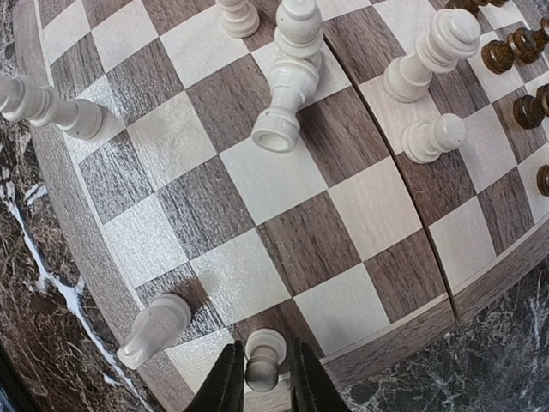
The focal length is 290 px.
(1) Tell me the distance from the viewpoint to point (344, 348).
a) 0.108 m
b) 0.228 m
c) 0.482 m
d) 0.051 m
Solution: a) 0.108 m
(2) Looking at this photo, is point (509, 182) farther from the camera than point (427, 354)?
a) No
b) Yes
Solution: a) No
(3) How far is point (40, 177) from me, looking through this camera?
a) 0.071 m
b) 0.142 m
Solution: b) 0.142 m
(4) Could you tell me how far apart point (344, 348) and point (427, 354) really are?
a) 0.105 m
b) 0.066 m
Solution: b) 0.066 m
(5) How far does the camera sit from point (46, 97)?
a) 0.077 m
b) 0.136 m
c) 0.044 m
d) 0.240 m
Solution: a) 0.077 m
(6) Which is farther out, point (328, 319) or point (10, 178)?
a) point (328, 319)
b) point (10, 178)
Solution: b) point (10, 178)
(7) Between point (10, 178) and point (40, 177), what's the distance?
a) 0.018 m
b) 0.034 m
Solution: b) 0.034 m
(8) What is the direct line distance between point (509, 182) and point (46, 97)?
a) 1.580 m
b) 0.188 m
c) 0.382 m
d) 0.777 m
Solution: b) 0.188 m
